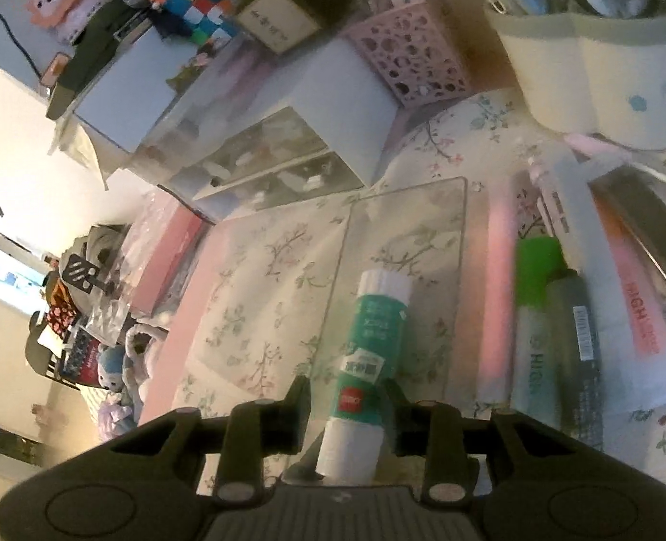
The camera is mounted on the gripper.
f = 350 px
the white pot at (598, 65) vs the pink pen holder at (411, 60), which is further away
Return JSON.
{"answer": "pink pen holder"}
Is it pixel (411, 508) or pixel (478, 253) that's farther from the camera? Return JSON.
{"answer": "pixel (478, 253)"}
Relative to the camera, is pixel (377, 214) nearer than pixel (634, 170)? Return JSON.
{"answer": false}
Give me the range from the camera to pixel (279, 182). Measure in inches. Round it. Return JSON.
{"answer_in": 12}
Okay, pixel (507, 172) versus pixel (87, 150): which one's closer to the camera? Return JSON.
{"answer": "pixel (507, 172)"}
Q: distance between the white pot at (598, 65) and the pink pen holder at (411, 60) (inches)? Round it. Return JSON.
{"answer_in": 6}
